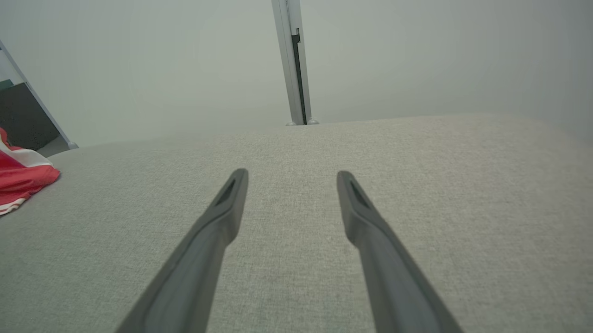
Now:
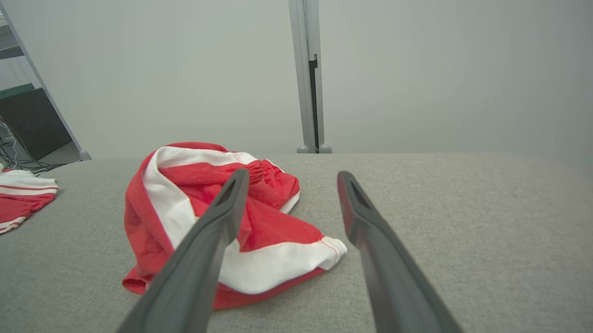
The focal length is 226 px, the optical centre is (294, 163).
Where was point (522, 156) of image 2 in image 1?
[495, 113]
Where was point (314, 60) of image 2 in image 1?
[296, 34]
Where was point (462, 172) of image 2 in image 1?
[437, 130]
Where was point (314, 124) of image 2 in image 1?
[301, 100]
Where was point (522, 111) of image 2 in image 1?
[500, 75]
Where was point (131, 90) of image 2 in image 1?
[115, 77]
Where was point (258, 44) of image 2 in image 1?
[239, 21]
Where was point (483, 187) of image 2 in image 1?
[455, 141]
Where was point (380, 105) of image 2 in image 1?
[363, 77]
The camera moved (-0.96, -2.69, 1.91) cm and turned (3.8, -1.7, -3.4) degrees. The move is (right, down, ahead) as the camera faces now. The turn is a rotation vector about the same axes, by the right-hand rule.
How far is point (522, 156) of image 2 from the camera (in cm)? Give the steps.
Match in image 1: (495, 113)
Lens distortion: too large to triangulate
Depth ≈ 33.3 cm
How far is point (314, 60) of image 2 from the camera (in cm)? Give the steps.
Match in image 1: (296, 34)
Lens distortion: small
Corrected for the turn = (296, 34) rotated by (-3.8, 1.7, 3.4) degrees = (309, 54)
Shift in y = 54 - 60 = -6 px, too small to triangulate
Depth ≈ 57.6 cm
